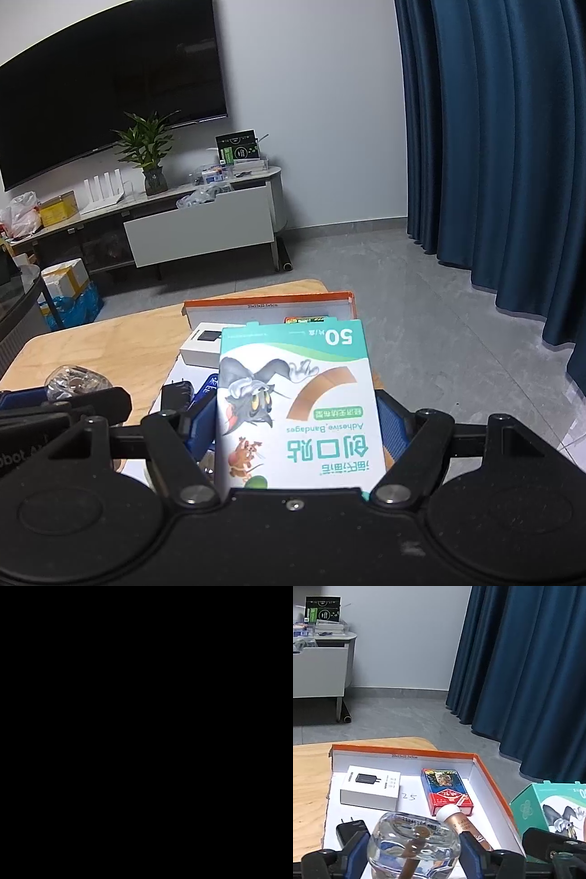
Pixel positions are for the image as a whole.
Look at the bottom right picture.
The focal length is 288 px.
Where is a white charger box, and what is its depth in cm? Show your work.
Position in the image: (371, 787)
Endpoints: (342, 784), (398, 792)
Apparent span = sqrt((398 - 342)**2 + (792 - 784)**2) = 57 px
Physical span ~ 7.6 cm
Depth = focal length * physical span / apparent span = 288 * 7.6 / 57 = 38.4 cm
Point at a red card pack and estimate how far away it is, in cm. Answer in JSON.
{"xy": [446, 794], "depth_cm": 39.9}
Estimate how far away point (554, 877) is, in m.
0.084
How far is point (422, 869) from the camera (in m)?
0.125
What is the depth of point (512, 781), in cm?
124.8
